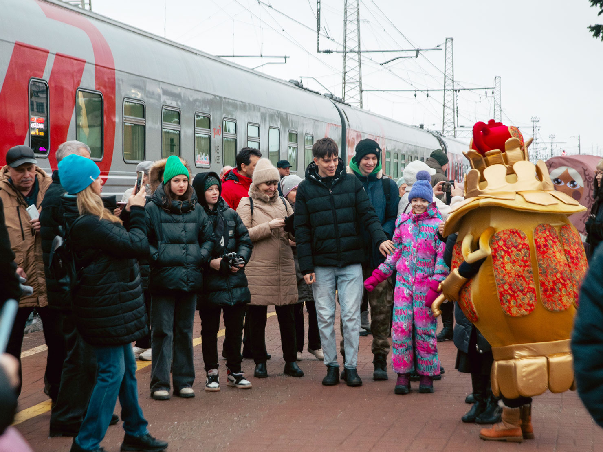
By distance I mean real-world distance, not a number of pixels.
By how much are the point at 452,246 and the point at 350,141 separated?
1572 cm

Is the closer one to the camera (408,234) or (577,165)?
(408,234)

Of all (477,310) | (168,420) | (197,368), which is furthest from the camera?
(197,368)

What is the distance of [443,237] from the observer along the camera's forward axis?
5447 mm

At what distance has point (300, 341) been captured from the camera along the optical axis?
8227 millimetres

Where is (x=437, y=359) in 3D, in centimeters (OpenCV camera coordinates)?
(116, 114, 672)

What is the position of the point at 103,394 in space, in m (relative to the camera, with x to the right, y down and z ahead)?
(-1.18, 1.00, 4.66)

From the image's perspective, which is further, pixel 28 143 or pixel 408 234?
pixel 28 143

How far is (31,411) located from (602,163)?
5.42m

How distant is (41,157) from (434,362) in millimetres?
5265

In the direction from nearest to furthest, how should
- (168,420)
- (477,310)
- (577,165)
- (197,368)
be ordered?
(477,310), (168,420), (197,368), (577,165)

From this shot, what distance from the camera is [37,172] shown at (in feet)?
20.0

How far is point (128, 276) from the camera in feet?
16.0

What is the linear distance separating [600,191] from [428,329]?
6.77 feet

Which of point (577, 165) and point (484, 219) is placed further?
point (577, 165)

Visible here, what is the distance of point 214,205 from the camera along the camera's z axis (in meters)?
6.83

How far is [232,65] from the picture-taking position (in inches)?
580

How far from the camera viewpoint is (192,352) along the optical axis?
21.2 ft

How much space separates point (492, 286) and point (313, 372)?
121 inches

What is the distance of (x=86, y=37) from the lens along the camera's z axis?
1020 cm

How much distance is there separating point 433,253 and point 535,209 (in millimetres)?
1955

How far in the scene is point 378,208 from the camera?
311 inches

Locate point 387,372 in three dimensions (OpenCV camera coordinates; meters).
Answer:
(0.82, 1.39, 7.46)
